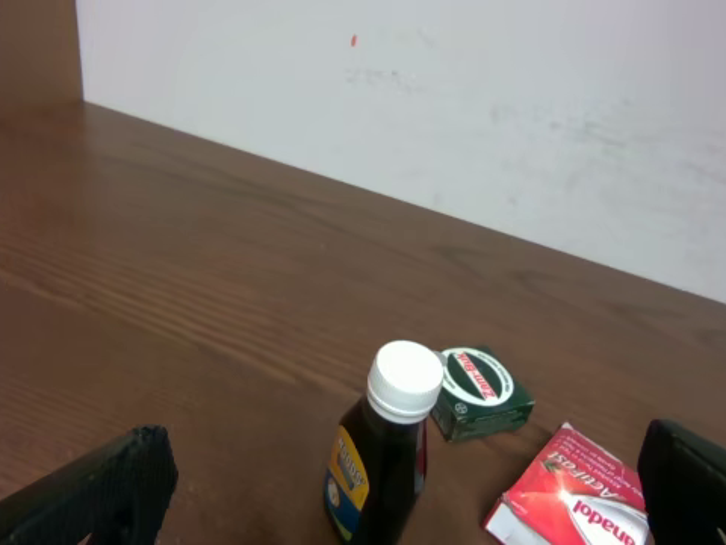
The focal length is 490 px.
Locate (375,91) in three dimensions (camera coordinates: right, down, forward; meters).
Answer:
(0.016, -0.208, 0.567)

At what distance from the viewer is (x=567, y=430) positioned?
0.290 metres

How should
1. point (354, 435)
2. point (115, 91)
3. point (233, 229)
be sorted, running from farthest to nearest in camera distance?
point (115, 91), point (233, 229), point (354, 435)

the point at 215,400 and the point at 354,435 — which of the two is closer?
the point at 354,435

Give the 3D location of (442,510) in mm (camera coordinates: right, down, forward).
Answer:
(45, 134, 272)

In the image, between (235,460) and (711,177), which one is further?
(711,177)

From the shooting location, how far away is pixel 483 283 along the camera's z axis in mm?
492

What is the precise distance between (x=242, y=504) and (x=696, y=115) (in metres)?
0.543

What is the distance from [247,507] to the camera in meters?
0.255

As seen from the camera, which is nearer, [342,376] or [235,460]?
[235,460]

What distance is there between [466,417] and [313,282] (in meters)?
0.190

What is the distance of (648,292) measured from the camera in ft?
1.802

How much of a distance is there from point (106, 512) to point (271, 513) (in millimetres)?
197

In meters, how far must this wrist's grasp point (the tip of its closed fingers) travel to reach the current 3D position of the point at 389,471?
0.124

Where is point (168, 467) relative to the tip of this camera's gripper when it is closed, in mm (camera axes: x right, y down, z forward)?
(-43, 4, 2)

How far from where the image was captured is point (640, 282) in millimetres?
569

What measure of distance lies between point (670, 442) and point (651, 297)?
1.756 ft

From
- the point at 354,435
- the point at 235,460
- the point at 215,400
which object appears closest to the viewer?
the point at 354,435

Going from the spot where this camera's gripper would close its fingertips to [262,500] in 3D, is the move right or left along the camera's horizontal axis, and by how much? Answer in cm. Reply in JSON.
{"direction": "left", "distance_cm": 5.8}

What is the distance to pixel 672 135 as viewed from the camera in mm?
497

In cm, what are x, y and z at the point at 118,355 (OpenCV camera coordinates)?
(-15.6, 5.3, 32.4)

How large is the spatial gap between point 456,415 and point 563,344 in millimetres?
182

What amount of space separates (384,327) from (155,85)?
0.469 metres

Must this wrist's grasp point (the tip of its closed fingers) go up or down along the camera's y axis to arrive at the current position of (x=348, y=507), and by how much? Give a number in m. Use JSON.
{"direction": "down", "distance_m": 0.076}

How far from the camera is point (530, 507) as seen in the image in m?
0.247

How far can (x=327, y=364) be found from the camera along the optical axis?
0.353 meters

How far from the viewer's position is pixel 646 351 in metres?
0.447
